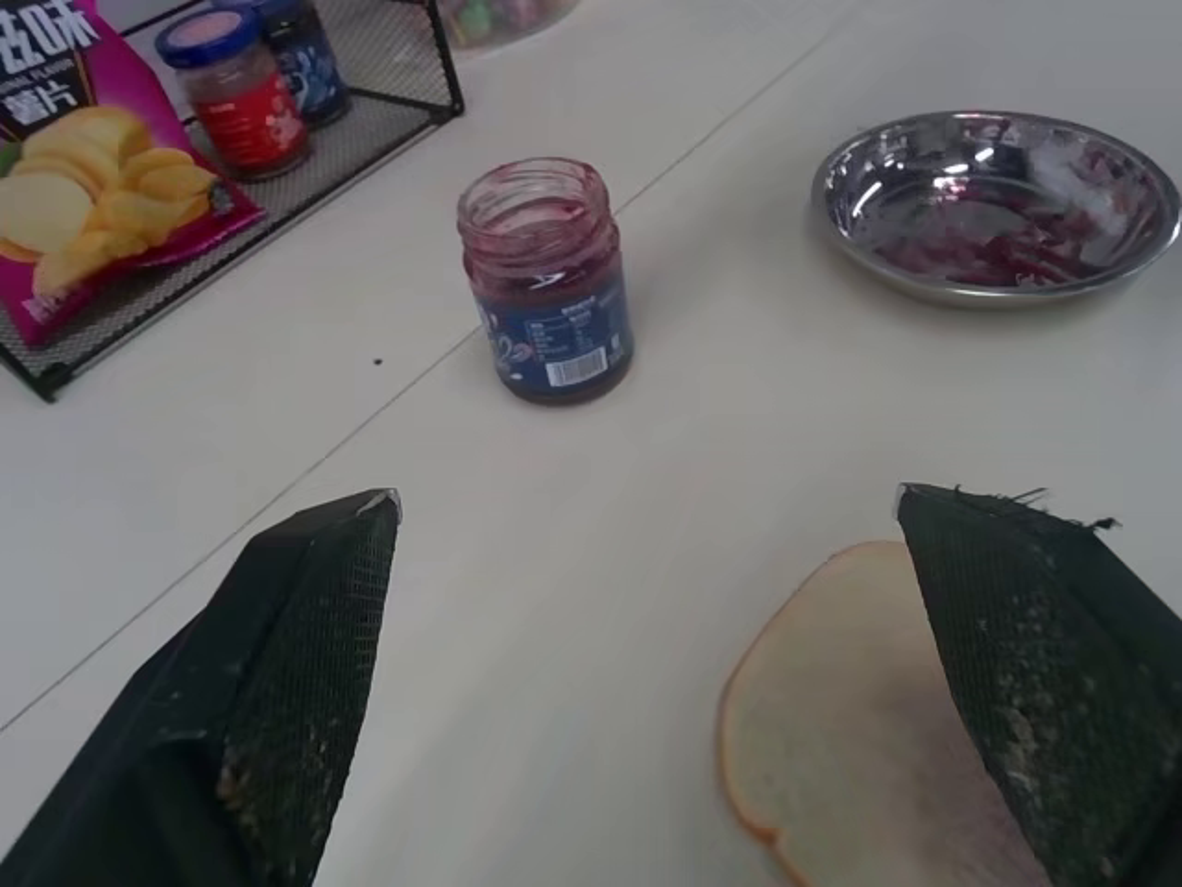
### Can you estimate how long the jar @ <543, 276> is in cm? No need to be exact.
9 cm.

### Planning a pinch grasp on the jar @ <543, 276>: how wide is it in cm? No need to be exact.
5 cm.

